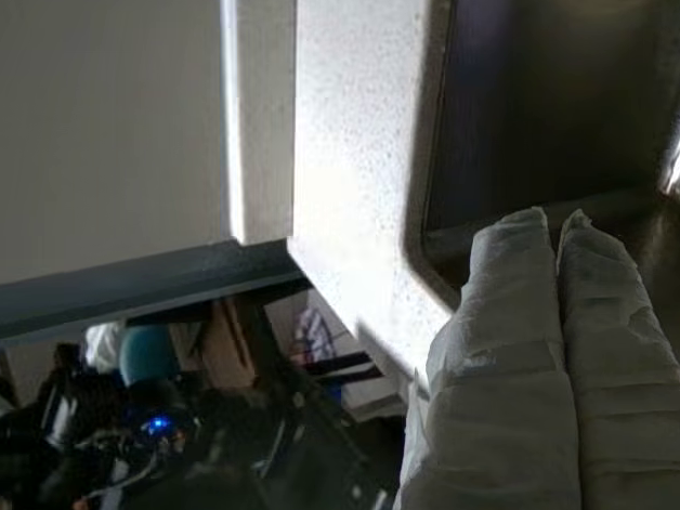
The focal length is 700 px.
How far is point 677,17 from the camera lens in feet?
1.35

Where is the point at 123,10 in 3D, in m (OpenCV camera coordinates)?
(-0.128, -0.150, 0.469)

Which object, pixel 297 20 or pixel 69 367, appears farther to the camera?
pixel 69 367

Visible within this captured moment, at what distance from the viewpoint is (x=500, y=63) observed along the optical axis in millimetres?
384

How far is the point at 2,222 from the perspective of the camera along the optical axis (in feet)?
1.69

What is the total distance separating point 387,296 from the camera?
1.467ft

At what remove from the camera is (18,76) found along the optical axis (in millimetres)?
469

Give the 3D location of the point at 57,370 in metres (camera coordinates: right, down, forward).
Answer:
(-0.250, 0.107, 0.694)

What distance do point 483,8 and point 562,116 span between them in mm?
93

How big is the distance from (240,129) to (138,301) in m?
0.17

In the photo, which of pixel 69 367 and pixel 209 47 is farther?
pixel 69 367

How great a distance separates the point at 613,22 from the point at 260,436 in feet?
1.91

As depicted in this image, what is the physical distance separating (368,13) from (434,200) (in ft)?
0.37

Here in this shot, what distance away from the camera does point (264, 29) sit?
488 mm

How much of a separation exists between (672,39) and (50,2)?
377mm

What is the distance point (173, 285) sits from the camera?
0.60m

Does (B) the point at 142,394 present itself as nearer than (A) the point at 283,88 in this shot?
No

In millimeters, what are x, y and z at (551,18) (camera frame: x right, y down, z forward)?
(118, -132, 379)

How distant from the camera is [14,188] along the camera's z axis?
1.660ft

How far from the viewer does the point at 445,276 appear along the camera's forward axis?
410 millimetres

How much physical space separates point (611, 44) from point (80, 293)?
0.43 metres
